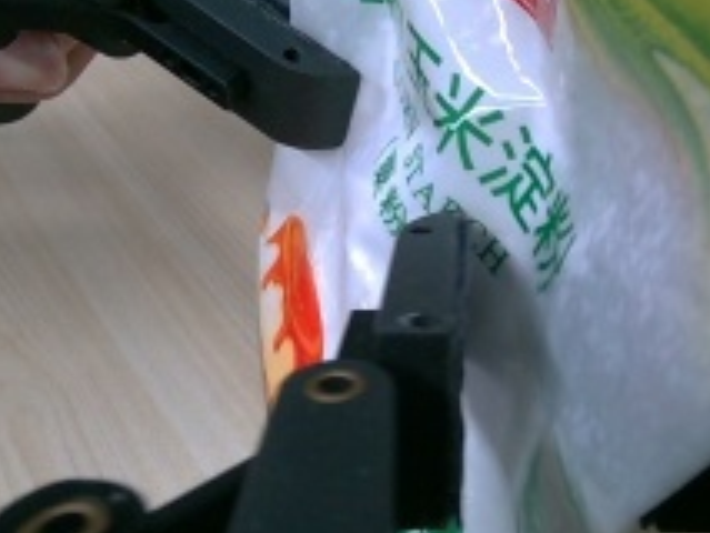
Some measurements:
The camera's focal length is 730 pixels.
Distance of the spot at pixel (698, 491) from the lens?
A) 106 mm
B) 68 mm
B)
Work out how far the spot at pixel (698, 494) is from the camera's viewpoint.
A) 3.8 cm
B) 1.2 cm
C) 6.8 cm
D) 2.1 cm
C)
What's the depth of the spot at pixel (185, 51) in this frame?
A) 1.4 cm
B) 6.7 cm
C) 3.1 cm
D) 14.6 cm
D)
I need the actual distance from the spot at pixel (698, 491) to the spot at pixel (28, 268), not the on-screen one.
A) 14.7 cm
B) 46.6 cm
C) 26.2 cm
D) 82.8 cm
C)
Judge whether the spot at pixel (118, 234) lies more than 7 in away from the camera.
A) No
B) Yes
B)
